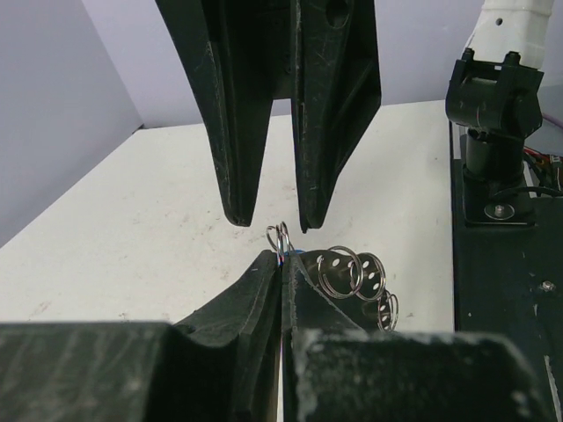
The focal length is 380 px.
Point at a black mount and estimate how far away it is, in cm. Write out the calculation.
Location: (492, 94)
Edge pixels: (491, 224), (494, 63)
Span in pixels = √((494 - 491)² + (224 - 63)²) = 161 px
True span ≈ 16.8 cm
Distance = focal length · true span / span in pixels = 380 · 16.8 / 161 = 39.7 cm
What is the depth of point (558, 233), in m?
0.39
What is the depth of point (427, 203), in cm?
47.6
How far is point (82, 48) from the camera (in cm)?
81.8
